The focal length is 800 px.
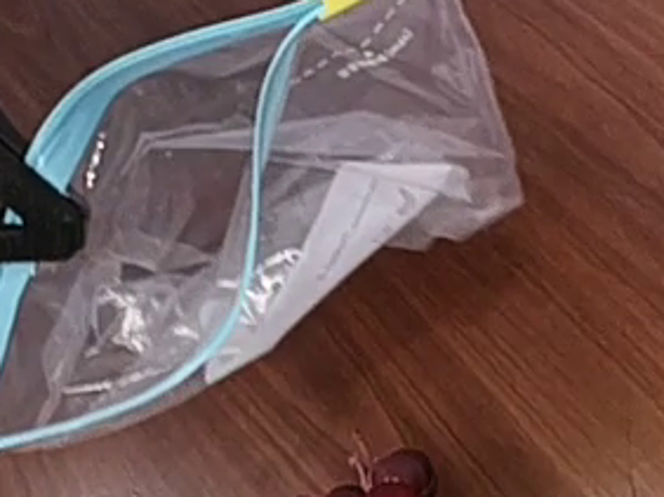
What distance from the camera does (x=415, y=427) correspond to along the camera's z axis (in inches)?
13.46

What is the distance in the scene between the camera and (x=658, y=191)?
35.5cm

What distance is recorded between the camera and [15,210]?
0.199 m

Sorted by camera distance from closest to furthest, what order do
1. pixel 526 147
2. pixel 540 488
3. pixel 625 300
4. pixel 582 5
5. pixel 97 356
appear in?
1. pixel 97 356
2. pixel 540 488
3. pixel 625 300
4. pixel 526 147
5. pixel 582 5

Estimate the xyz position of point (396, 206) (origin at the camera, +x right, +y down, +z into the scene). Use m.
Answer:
(0.018, -0.012, 0.225)

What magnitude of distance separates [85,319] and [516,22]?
11.98 inches

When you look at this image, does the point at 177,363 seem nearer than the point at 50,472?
Yes

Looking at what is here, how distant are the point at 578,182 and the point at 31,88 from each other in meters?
0.386

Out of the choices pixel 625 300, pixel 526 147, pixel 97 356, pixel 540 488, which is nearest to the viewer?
pixel 97 356

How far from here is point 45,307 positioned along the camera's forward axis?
0.225 meters

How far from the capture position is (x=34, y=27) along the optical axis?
578 mm

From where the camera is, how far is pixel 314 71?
0.677 feet

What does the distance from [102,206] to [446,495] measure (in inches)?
7.68

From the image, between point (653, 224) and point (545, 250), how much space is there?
0.173ft

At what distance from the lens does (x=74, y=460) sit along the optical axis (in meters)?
0.389

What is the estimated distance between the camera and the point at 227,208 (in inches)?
8.62

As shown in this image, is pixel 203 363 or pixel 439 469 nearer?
pixel 203 363

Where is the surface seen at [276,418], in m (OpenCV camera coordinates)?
(-0.025, 0.079, 0.365)

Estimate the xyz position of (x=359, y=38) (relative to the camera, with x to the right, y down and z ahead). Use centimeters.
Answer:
(0.8, -5.6, 21.0)

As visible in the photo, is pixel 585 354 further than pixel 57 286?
Yes

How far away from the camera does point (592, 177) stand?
14.56 inches

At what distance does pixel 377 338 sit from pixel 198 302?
0.159 m

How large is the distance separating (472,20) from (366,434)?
24.2 cm
